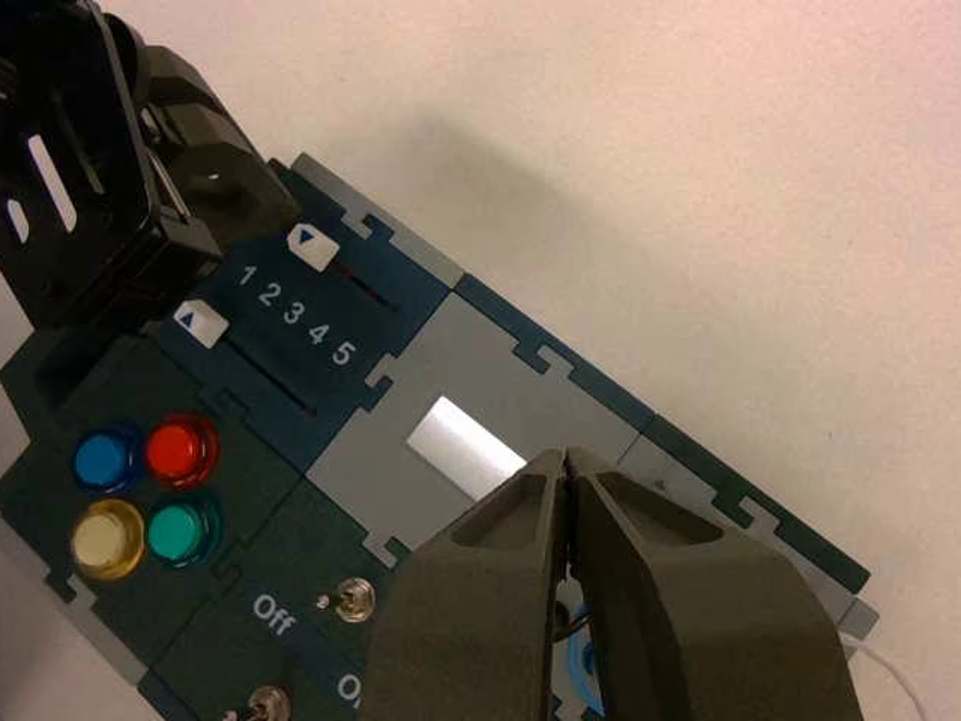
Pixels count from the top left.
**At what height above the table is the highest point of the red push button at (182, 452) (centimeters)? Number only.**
9.7

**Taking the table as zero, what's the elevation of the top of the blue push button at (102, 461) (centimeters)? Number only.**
9.6

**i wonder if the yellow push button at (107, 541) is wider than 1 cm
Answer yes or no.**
yes

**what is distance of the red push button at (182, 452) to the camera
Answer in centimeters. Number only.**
26.1

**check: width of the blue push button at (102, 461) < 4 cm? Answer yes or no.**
yes

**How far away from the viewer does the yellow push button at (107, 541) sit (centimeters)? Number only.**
25.9

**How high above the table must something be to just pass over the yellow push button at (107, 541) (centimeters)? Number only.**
9.5

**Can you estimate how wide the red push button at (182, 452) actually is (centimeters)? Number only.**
2.8

